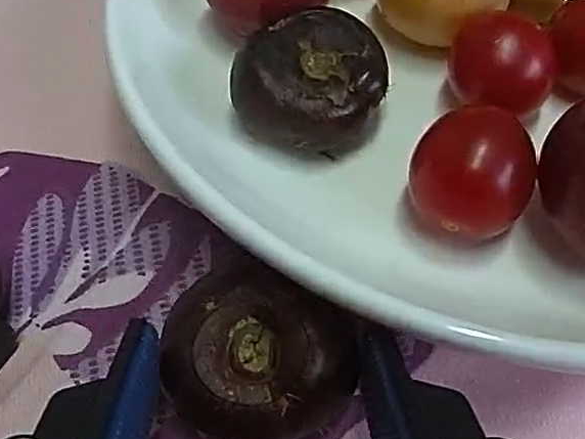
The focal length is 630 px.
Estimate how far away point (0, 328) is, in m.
0.142
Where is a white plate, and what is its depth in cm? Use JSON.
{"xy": [334, 224], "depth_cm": 14.7}
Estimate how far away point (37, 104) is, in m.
0.202
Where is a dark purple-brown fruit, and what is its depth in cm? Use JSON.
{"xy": [311, 77], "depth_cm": 15.3}
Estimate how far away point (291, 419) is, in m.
0.117
